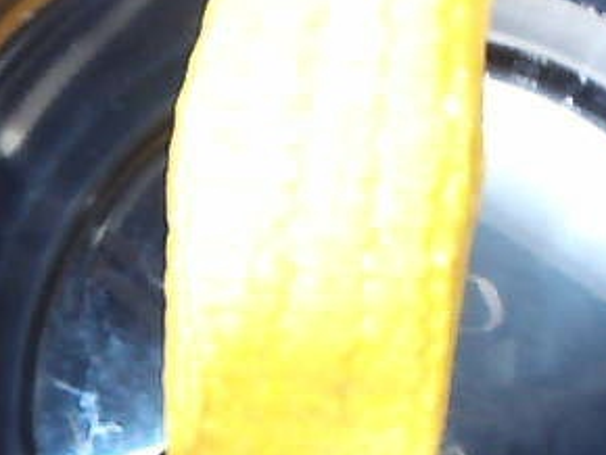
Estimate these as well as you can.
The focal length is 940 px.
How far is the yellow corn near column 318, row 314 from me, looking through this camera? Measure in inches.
Around 4.4 inches.
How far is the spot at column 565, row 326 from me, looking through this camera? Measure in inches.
Around 7.2 inches.
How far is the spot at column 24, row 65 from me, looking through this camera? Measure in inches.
Around 6.5 inches.
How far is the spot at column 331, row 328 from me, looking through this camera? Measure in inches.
Around 4.4 inches.
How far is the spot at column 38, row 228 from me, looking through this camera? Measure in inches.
Around 7.1 inches.
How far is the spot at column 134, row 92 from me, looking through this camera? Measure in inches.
Around 7.0 inches.
